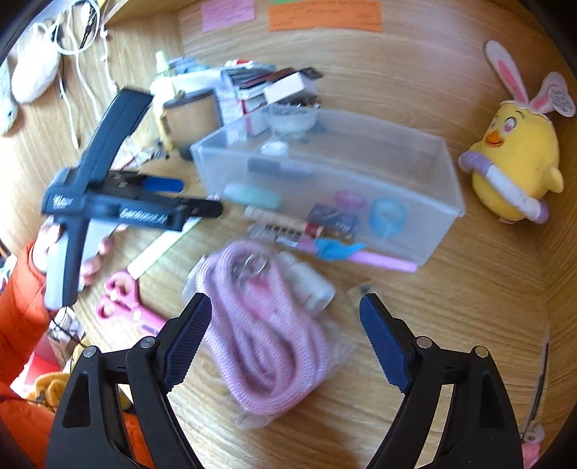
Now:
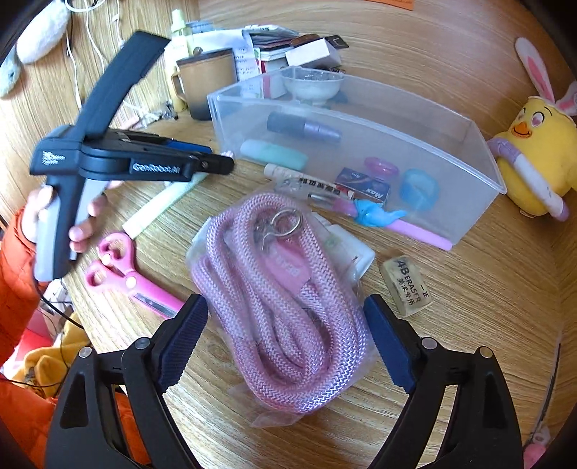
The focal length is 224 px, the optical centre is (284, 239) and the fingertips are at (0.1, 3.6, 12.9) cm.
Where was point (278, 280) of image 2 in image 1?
[252, 311]
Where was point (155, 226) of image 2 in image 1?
[155, 267]
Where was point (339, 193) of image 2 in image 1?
[300, 235]
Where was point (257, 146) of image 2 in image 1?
[238, 189]
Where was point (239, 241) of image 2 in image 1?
[220, 280]
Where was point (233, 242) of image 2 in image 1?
[217, 281]
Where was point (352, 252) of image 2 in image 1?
[309, 289]
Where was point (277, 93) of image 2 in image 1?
[259, 129]
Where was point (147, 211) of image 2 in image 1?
[148, 253]
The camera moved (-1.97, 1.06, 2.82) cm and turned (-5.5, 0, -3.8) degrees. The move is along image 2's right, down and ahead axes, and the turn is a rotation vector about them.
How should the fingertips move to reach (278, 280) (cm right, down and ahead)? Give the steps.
In image 1: (252, 311)
Lens distortion: too large to triangulate
Depth by eye: about 11.4 cm
Right of the camera = (x - centre x) * depth / focal length = (278 - 284) * 11.4 / 224 = -0.3 cm
Down from the camera = (y - centre y) * depth / focal length = (280 - 239) * 11.4 / 224 = 2.1 cm
From the fingertips = (right, down, depth) - fingertips = (-0.3, 2.1, 11.4) - (0.1, 3.6, 12.9) = (-0.4, -1.5, -1.5) cm
Between the fingers? no
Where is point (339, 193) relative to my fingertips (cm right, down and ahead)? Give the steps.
In image 1: (300, 235)
Lens distortion: small
Corrected for the turn = (300, 235) rotated by (5.5, 0, 3.8) degrees = (301, 214)
Parallax in x = 301 - 339 = -38 px
Pixels from centre = 301 - 284 = 17 px
Depth = (focal length * move right - pixels from centre * move ahead) / parallax = (224 * (-1.97) - 17 * 2.82) / (-38) = (-441.28 - 47.94) / (-38) = -489.22 / (-38) = 12.9 cm
Right of the camera: about 3.3 cm
Down from the camera: about -2.8 cm
From the fingertips = (right, down, depth) - fingertips = (3.3, -2.8, 12.9) - (0.1, 3.6, 12.9) = (3.2, -6.4, 0.0) cm
Between the fingers? no
